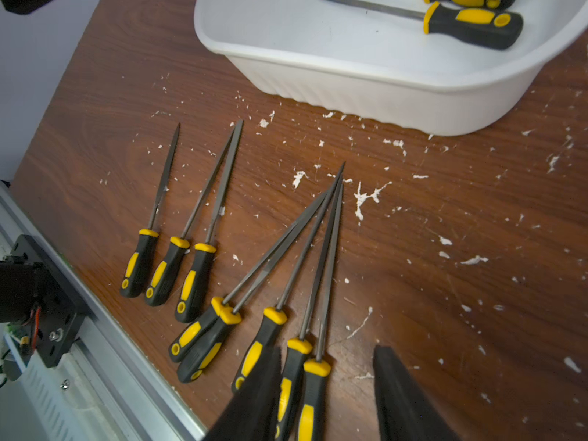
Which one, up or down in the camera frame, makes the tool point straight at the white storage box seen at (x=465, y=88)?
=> up
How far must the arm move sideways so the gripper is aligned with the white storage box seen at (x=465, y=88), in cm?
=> right by 6.4
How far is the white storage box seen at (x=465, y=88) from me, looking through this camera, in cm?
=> 10.8
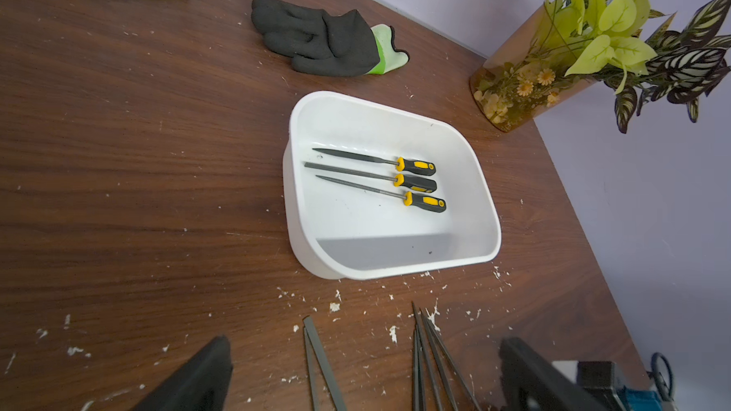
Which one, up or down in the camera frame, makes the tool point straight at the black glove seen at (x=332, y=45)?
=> up
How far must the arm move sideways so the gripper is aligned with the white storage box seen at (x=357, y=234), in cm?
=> left by 0.5
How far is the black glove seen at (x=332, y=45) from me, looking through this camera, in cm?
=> 36.4
